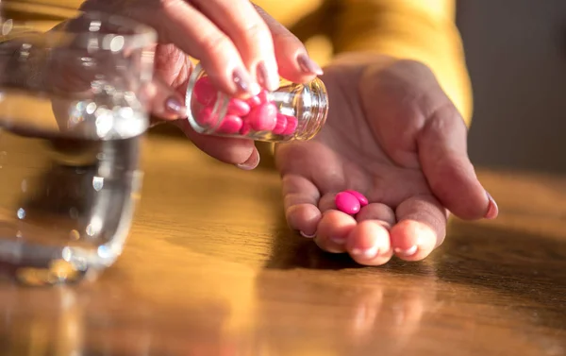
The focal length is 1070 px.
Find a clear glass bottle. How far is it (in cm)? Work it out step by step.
Pixel: (257, 111)
Endpoints: (187, 108), (326, 113)
Size in the image = sqrt((326 - 187)**2 + (113 - 108)**2) = 139 px
Actual size ~ 5.3 cm
Distance from the camera = focal length * actual size / size in the image = 1070 * 5.3 / 139 = 40.8 cm
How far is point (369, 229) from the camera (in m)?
0.379
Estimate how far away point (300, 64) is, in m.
0.389
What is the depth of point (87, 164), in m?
0.325
